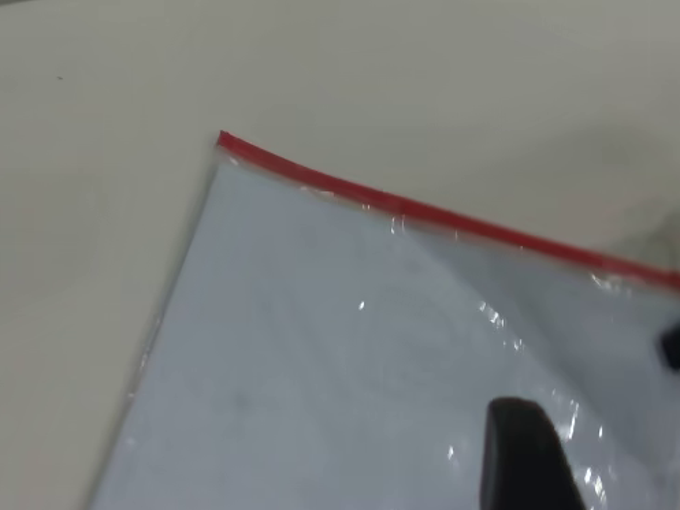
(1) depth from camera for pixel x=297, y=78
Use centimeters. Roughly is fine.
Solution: Somewhere near 54 cm.
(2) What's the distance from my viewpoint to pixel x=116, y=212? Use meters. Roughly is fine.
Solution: About 0.46 m.
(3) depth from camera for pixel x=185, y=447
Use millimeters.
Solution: Its depth is about 420 mm.
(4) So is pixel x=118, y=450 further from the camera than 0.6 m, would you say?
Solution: Nope
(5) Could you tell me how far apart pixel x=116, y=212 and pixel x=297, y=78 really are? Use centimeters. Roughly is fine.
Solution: That's roughly 15 cm.
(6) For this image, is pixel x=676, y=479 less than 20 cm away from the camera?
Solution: Nope
